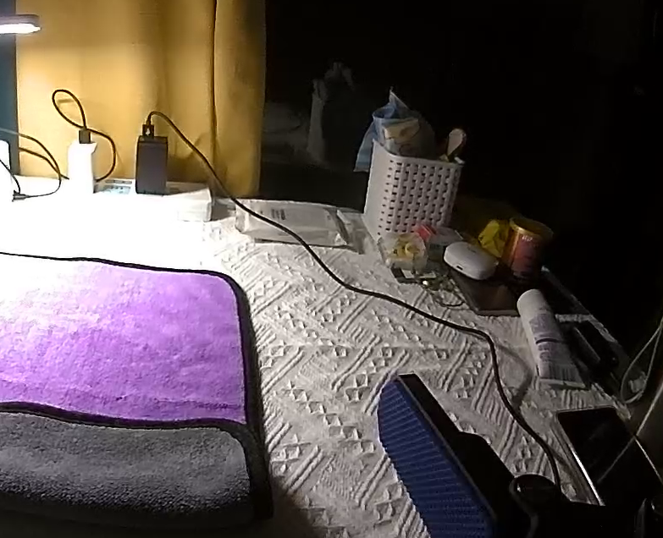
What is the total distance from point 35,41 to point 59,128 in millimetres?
122

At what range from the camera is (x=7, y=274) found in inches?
16.50

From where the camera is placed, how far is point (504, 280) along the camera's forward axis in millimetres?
592

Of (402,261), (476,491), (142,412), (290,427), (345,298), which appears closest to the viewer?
(476,491)

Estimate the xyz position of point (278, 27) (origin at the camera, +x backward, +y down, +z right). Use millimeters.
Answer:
(-613, -305, -56)

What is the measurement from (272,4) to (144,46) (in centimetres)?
17.1

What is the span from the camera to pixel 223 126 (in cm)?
64.0

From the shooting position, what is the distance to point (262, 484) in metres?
0.27

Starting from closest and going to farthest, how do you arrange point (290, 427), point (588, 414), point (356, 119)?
point (290, 427) < point (588, 414) < point (356, 119)

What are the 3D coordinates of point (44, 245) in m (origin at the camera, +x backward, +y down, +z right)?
(-0.488, -0.022, -0.298)

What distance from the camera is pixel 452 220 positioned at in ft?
2.29

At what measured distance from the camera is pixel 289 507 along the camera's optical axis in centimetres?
28.7

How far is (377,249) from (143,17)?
0.40m

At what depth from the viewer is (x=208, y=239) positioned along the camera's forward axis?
1.927ft

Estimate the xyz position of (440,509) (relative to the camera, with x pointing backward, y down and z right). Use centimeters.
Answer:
(-9.1, 4.5, 2.3)

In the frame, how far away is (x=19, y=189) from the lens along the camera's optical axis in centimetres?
57.7

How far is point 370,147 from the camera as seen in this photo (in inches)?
27.41

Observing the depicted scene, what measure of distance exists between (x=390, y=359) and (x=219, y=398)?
0.16 meters

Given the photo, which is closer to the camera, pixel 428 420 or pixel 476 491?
pixel 476 491

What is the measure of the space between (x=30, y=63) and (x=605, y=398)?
754 millimetres

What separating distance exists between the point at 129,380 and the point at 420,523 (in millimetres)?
222

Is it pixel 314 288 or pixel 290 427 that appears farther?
pixel 314 288

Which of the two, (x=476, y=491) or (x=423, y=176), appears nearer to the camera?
(x=476, y=491)
